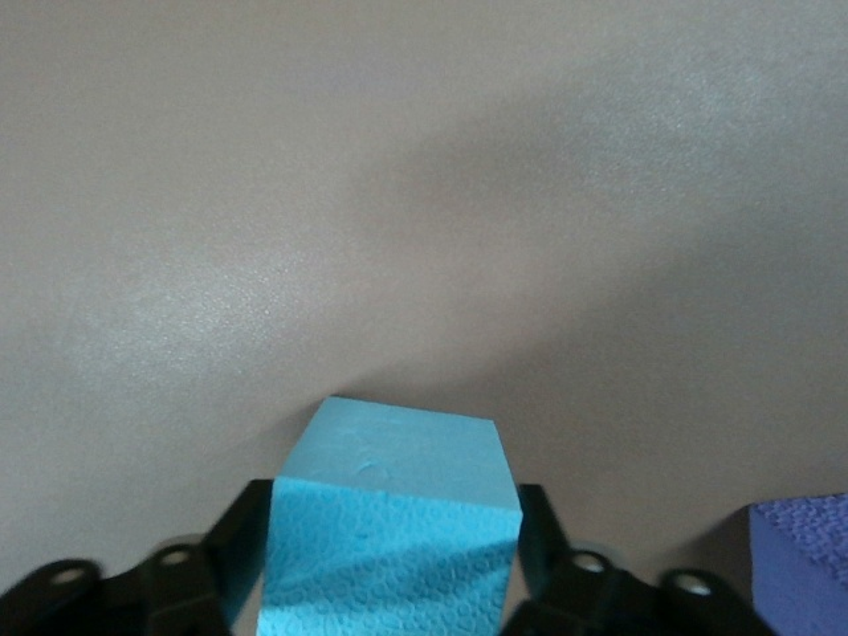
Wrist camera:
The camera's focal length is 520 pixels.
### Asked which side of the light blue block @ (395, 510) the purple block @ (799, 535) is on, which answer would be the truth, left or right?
Right.

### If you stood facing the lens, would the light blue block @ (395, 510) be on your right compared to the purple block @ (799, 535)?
Yes.

